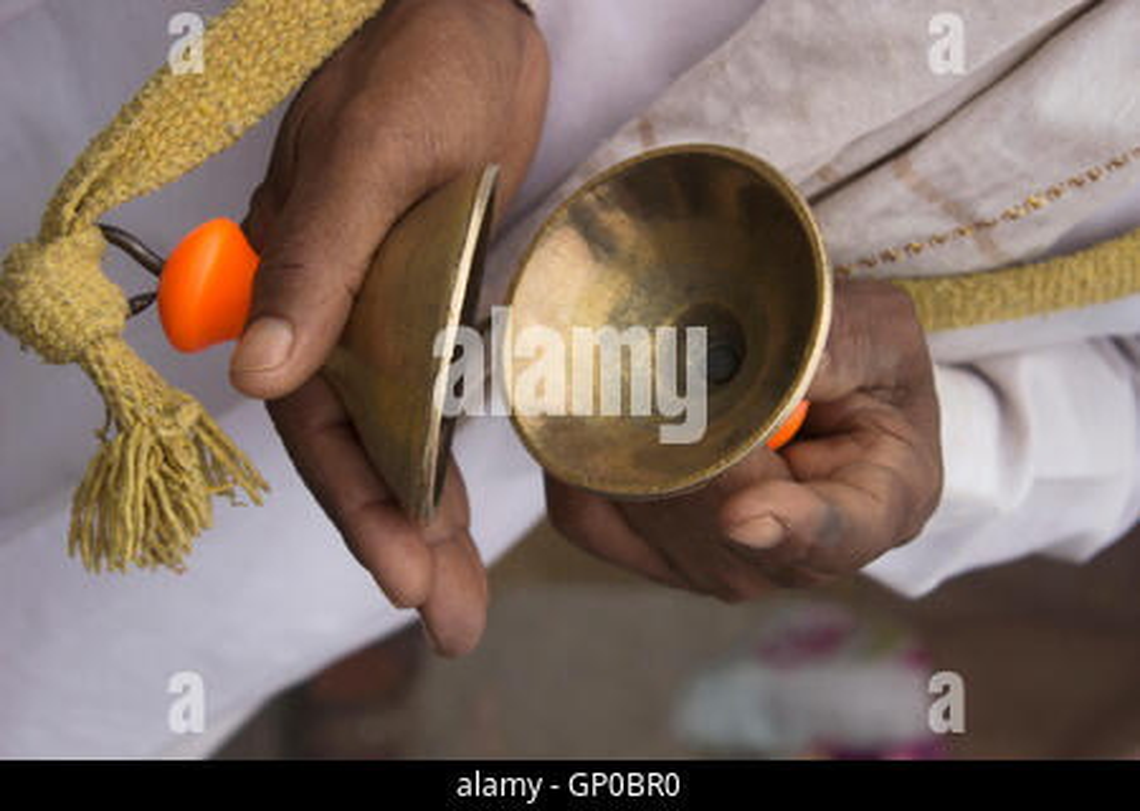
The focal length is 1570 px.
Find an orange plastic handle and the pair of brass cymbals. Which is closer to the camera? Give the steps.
Orange plastic handle: pixel (209, 287), depth ≈ 33.2 cm
Pair of brass cymbals: pixel (596, 282), depth ≈ 36.7 cm
Compare the depths: 33.2 < 36.7
Closer: orange plastic handle
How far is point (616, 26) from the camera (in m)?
0.40
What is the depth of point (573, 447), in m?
0.35
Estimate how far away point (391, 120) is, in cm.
34.9
